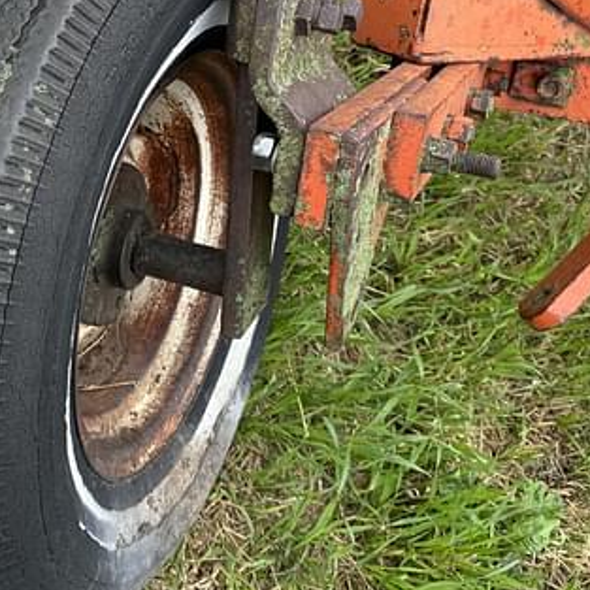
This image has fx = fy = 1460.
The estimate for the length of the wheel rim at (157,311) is 38.4 cm.
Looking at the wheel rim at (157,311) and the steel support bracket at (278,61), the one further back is the wheel rim.
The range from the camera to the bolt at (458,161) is 120.7 cm.
